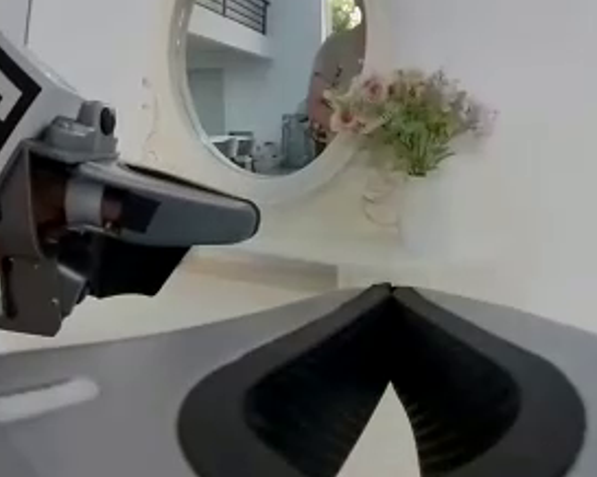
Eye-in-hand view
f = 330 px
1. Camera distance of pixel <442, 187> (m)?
0.576 m.
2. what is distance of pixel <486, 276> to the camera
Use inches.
23.8 in.
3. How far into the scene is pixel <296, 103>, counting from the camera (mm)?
650 mm.
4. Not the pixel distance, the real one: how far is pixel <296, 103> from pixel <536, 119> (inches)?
19.2 in.
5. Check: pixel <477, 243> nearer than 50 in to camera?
Yes.
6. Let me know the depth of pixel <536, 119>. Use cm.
48.2 cm.
